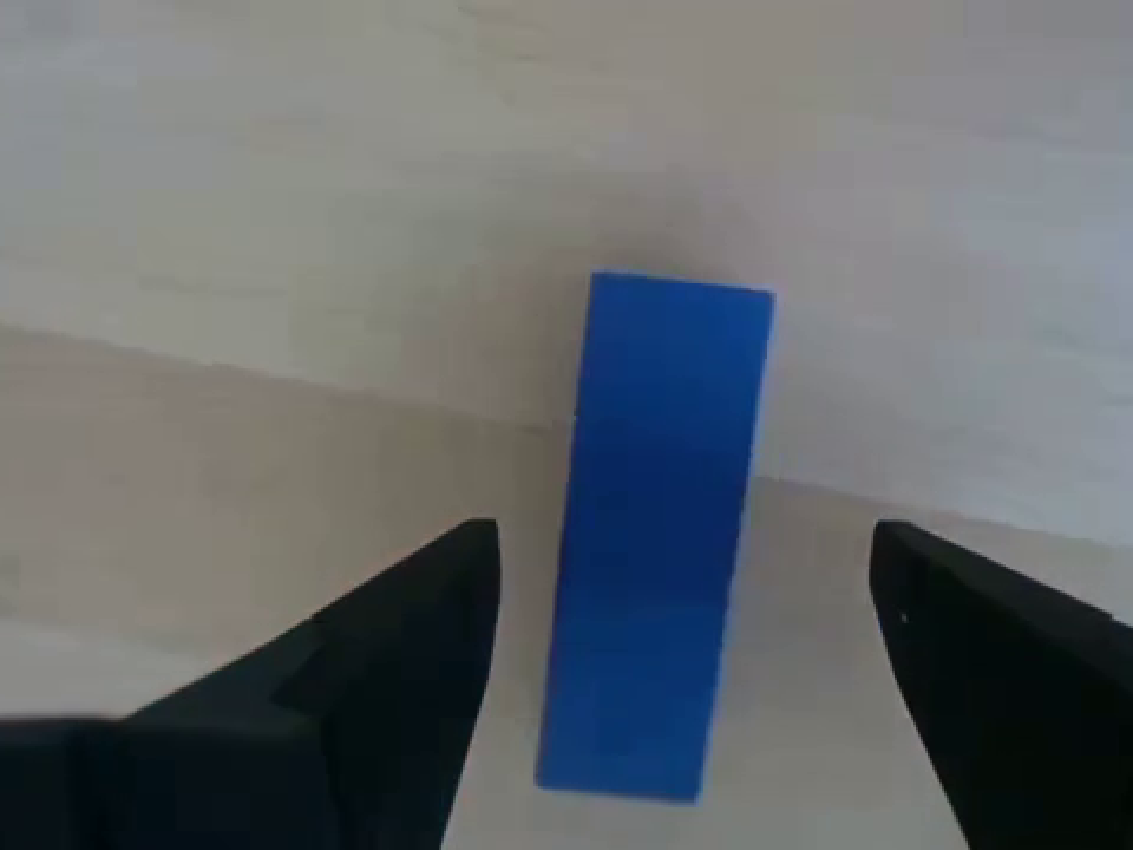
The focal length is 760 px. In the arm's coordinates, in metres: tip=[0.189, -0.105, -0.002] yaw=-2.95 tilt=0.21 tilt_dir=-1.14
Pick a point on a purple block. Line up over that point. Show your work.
Purple block: pixel (655, 532)
Spot straight below the gripper: (698, 545)
Offset right in the picture: about -0.006 m
Offset up in the picture: about 0.005 m
Picture right, in the arm's axes = (cos(yaw), sin(yaw)) = (cos(-2.95), sin(-2.95)) = (-0.982, -0.190)
Picture up, in the arm's axes = (-sin(yaw), cos(yaw)) = (0.190, -0.982)
Move = offset right * picture right + offset up * picture up = -0.006 * (-0.982, -0.190) + 0.005 * (0.190, -0.982) = (0.007, -0.004) m
Target = tip + move = (0.189, -0.105) + (0.007, -0.004) = (0.196, -0.109) m
Length of the move = sqrt(0.007^2 + (-0.004)^2) = 0.008 m
Lined up to begin with (within 0.02 m)? 0.008 < 0.02, so yes
